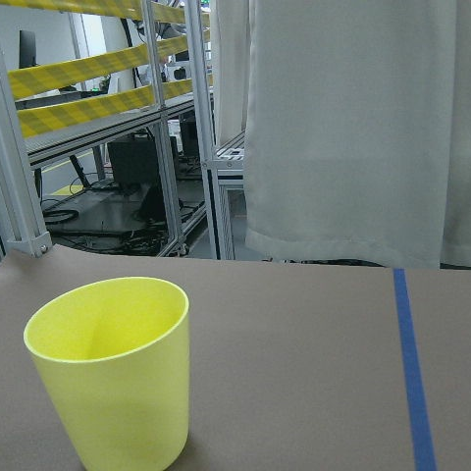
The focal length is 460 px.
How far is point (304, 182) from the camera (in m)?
0.991
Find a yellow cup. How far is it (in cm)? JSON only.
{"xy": [107, 343], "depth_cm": 26.1}
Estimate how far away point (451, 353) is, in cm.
31.8
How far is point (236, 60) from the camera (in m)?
1.212
